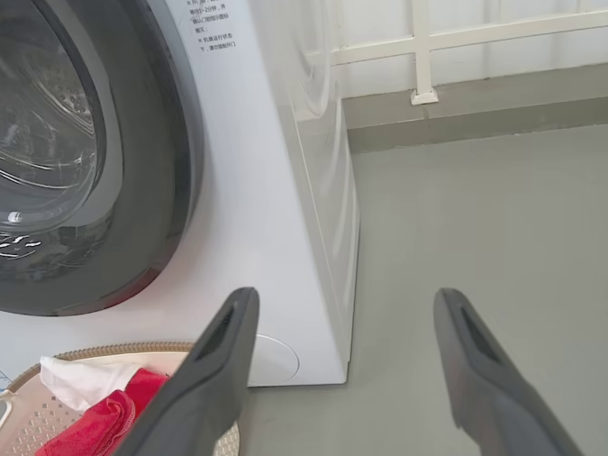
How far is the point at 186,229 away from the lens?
445 millimetres

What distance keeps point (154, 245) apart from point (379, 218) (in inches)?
23.89

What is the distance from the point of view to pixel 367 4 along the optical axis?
3.950 feet

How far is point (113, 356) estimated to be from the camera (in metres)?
0.577

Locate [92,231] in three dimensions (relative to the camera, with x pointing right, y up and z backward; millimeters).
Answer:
(-221, -5, -477)

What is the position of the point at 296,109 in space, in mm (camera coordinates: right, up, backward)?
(-7, 118, -457)

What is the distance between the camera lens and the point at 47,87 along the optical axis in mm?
450

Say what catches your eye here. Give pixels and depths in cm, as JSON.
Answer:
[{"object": "white railing", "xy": [567, 17], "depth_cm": 112.5}]

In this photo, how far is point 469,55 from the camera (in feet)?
4.217

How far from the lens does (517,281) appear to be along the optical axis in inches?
28.10

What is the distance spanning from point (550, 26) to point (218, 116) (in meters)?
1.113

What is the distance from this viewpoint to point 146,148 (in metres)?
0.399

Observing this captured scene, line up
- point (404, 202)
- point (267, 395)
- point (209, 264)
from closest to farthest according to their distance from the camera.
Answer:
point (209, 264), point (267, 395), point (404, 202)

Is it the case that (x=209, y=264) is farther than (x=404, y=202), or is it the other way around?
(x=404, y=202)

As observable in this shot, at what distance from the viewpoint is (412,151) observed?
1214 millimetres

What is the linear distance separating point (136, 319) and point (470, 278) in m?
0.534

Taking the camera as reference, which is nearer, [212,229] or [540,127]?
[212,229]

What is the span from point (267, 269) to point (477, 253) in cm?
47.5
